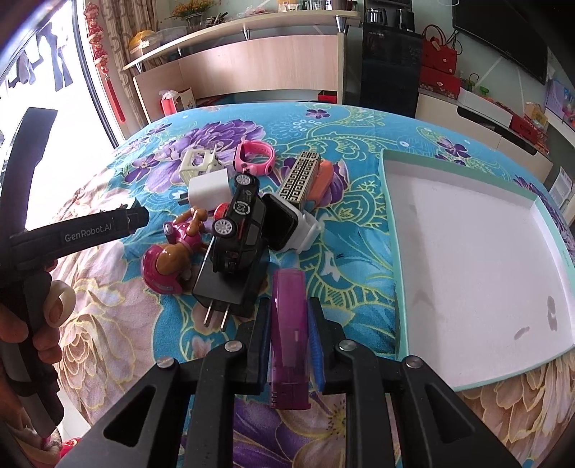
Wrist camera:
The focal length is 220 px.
Which sits closer to the camera, the purple stapler at (290,324) or point (229,122), in this frame? Reply in plain English.
Answer:
The closer one is the purple stapler at (290,324).
At what distance from the camera does point (344,269) appear? No need to be exact. Reply in plain English.
Answer:
The camera is 160mm from point (344,269).
For this image, determine the depth of point (359,268). No need to be exact. Reply in plain English.
Answer:
Looks like 159mm.
what's the gap in depth from point (122,179) to point (285,104)
No need to be exact. Reply in plain English.
Answer:
About 100mm.
How long would a straight line from point (285,104) to the purple stapler at (290,324) be? No need to be exact. Reply in plain English.
Answer:
Estimated: 422mm.
